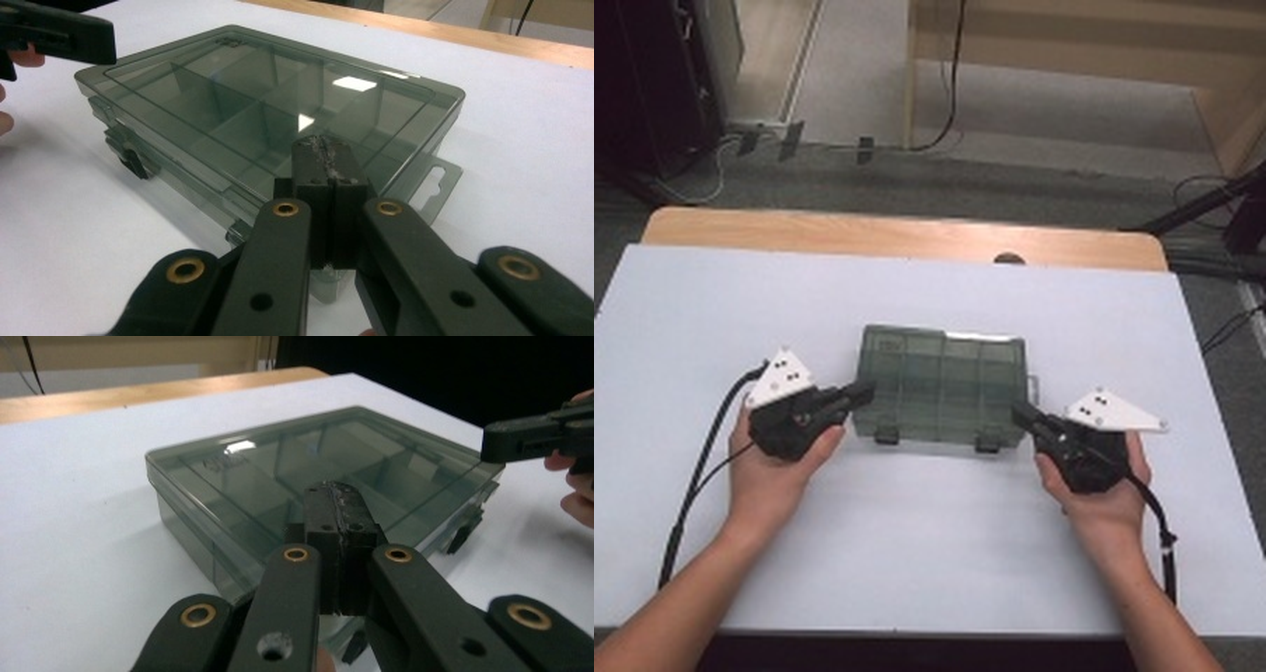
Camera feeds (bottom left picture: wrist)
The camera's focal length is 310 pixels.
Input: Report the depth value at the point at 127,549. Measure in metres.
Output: 0.170 metres
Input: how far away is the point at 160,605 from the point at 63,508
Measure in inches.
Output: 3.8 inches
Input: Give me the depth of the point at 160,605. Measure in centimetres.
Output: 14.8 centimetres
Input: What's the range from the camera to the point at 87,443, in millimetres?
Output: 239 millimetres
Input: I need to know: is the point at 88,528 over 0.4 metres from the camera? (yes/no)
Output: no
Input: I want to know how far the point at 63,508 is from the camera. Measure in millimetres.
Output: 184 millimetres
